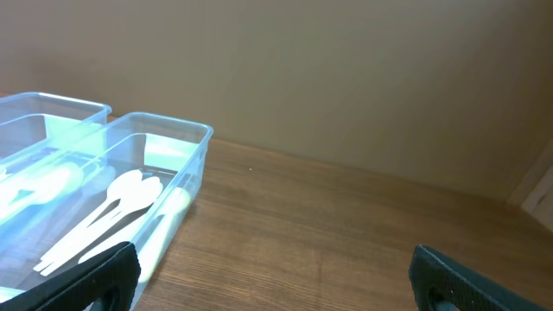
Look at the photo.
(1) Determine whether the point at (x=54, y=263) is located at a distance greater than 40 cm from the camera.
[a] No
[b] Yes
Solution: a
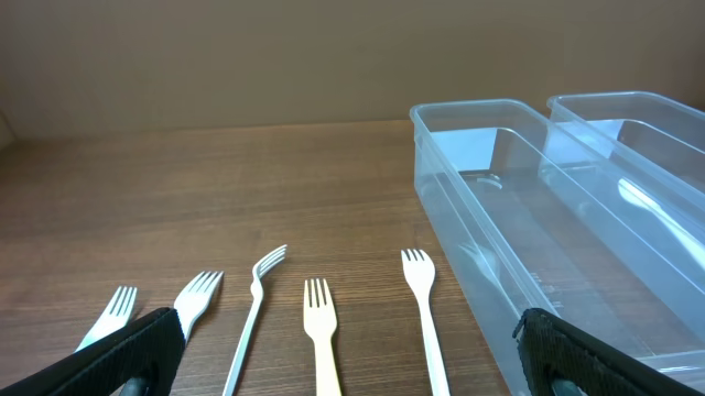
(2) Determine whether the point at (x=21, y=140) is located at a distance greater than 30 cm from the camera.
[a] Yes
[b] No
Solution: a
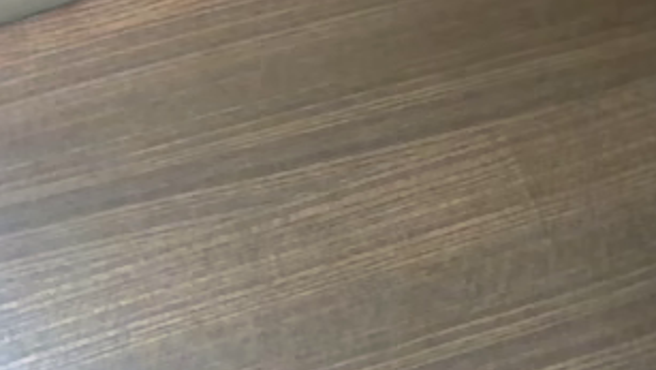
(3) Determine whether the point at (x=315, y=195) is located at a distance greater than 10 cm from the camera.
[a] Yes
[b] No
Solution: a
